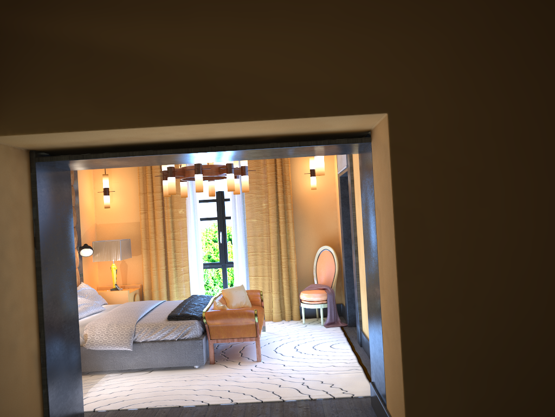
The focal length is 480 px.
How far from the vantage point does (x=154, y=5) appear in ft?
9.62

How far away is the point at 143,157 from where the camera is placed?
140 inches

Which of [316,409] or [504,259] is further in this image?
[316,409]

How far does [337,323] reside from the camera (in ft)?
23.2

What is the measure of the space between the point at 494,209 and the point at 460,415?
1.26 m

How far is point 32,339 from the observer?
11.1 feet

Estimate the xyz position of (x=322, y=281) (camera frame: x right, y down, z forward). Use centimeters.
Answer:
(69, 97, 744)

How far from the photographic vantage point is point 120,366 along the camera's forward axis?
17.3 ft

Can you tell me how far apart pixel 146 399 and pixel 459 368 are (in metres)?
2.87

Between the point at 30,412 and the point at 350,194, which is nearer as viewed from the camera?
the point at 30,412

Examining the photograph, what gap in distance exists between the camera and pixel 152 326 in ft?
17.4

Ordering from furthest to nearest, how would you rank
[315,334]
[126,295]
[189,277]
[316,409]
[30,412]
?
1. [189,277]
2. [126,295]
3. [315,334]
4. [316,409]
5. [30,412]

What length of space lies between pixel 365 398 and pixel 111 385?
2.55 m

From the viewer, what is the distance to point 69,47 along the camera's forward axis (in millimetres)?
2936

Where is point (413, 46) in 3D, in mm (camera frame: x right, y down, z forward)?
(823, -1043, 2914)

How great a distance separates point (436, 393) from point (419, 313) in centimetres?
50

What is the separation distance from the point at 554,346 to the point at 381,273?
1120mm

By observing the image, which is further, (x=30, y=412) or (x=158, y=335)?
(x=158, y=335)

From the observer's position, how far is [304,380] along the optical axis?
15.4 ft

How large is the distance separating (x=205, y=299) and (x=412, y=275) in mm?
3944

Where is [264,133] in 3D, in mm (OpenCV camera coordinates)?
(-89, -593, 3347)

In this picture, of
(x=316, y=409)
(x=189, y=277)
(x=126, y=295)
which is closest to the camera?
(x=316, y=409)

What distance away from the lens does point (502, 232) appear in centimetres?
291
